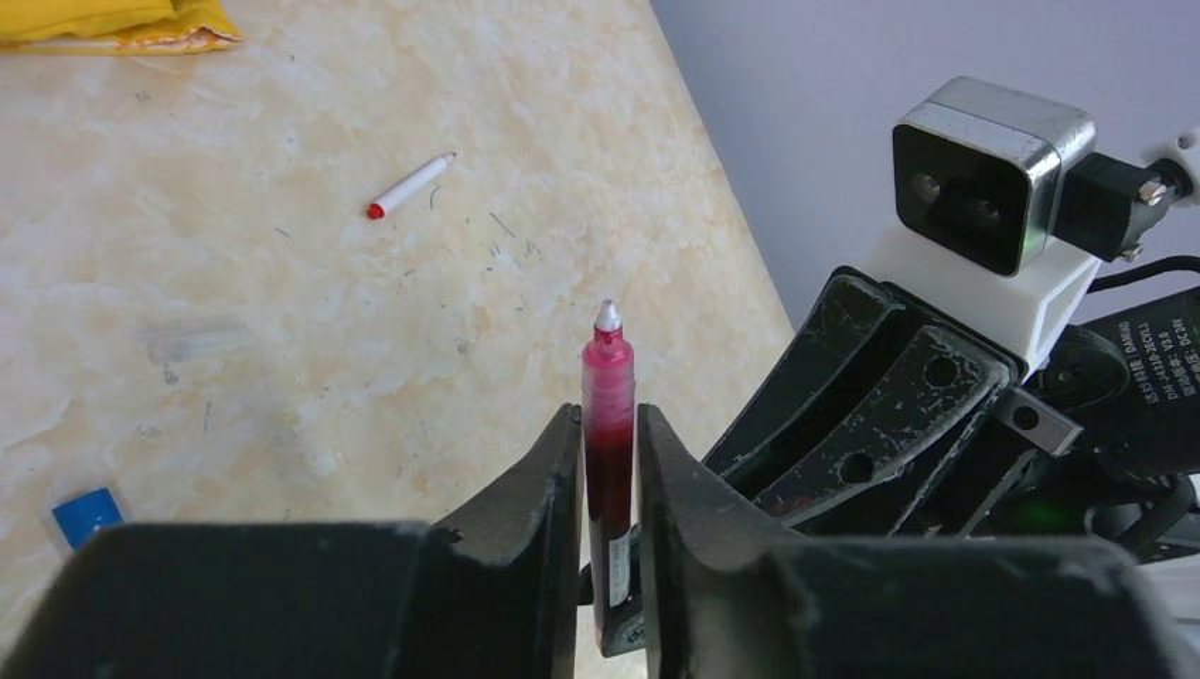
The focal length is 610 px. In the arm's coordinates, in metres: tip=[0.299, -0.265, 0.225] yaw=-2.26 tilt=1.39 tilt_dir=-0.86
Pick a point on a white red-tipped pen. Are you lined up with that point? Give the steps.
White red-tipped pen: pixel (411, 184)
Where the gripper would land if it went straight down: (302, 523)
Gap right in the picture ≈ 0.017 m
Gap up in the picture ≈ 0.204 m
Picture right, in the arm's axes = (cos(yaw), sin(yaw)) = (cos(-2.26), sin(-2.26)) = (-0.636, -0.772)
Picture up, in the arm's axes = (-sin(yaw), cos(yaw)) = (0.772, -0.636)
Move = gap right × picture right + gap up × picture up = 0.017 × (-0.636, -0.772) + 0.204 × (0.772, -0.636) = (0.147, -0.143) m
Goal = tip + move = (0.299, -0.265) + (0.147, -0.143) = (0.446, -0.408) m
Distance to move = √(0.147² + (-0.143)²) = 0.205 m
Lined up (within 0.02 m)? 0.205 ≥ 0.02, so no
